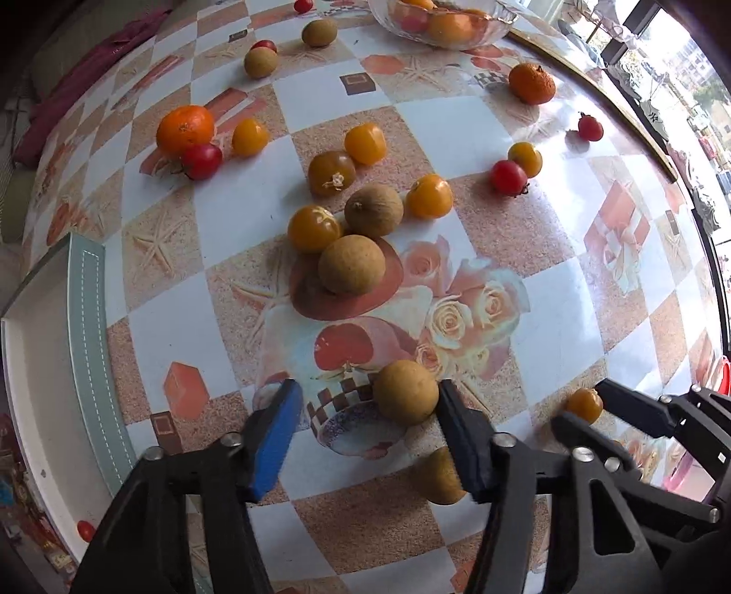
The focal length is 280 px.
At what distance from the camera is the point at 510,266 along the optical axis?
0.426 ft

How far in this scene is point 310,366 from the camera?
0.406 feet

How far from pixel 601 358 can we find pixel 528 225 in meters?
0.09

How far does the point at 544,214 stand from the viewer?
0.438 feet

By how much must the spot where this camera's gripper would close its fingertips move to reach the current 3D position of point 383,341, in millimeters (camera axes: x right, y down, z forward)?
(7, -22, -5)

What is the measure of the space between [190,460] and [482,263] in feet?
0.48

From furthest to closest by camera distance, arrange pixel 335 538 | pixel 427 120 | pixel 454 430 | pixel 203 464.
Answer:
pixel 427 120
pixel 335 538
pixel 454 430
pixel 203 464

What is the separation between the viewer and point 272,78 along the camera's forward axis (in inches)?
5.62

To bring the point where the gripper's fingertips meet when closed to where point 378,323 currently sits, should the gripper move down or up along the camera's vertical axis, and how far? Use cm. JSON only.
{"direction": "up", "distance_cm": 2.9}

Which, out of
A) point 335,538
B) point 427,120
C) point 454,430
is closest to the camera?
point 454,430

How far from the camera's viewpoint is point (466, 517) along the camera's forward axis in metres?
0.12

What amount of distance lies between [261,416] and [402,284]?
82mm

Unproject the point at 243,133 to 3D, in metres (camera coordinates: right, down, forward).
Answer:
(-0.067, -0.095, 0.119)

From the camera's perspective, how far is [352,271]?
107mm

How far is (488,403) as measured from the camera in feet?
0.40

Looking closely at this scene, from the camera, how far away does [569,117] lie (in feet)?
0.47

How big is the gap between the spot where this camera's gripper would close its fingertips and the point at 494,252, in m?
0.09

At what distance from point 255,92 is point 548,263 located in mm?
219

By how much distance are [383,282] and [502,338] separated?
0.210 feet

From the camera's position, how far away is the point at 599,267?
131 mm

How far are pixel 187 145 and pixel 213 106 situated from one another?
5.9cm

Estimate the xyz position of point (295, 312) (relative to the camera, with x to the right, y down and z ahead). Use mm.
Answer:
(-33, 0, 126)

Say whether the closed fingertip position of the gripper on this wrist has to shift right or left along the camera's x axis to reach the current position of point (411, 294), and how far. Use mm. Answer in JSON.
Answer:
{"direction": "right", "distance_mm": 20}

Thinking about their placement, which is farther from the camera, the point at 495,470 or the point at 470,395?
the point at 470,395

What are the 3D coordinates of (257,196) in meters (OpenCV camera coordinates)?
(-0.058, -0.061, 0.132)

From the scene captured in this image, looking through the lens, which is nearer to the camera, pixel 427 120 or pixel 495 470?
pixel 495 470

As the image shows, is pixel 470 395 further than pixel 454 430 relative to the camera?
Yes
